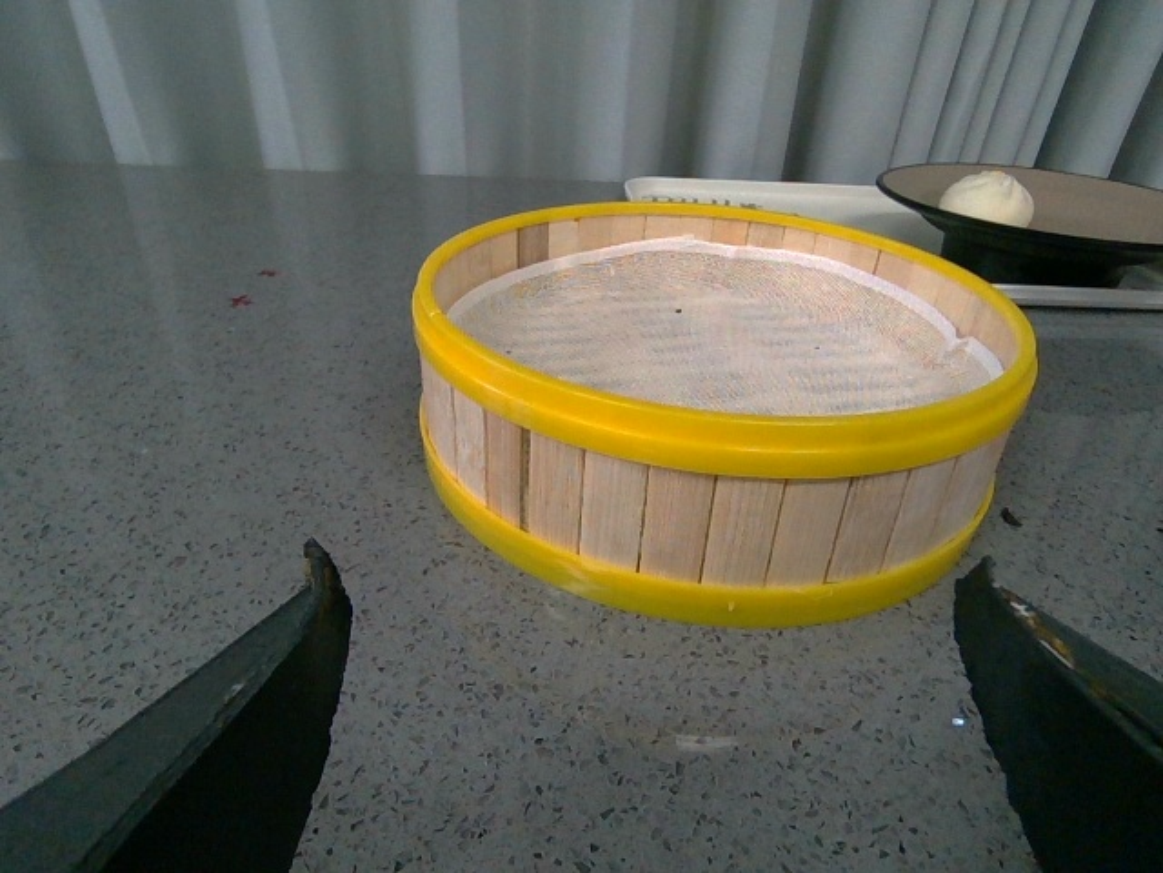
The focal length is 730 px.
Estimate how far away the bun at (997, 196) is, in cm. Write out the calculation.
Physical size ≈ 5.2 cm
Opposite edges: (950, 186), (1033, 204)
Size in the image = √((1033 - 950)² + (204 - 186)²) = 85 px
Depth = focal length · physical size / size in the image = 730 · 5.2 / 85 = 44.7 cm
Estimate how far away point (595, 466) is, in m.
0.190
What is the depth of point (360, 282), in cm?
43.5
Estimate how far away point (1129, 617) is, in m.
0.219
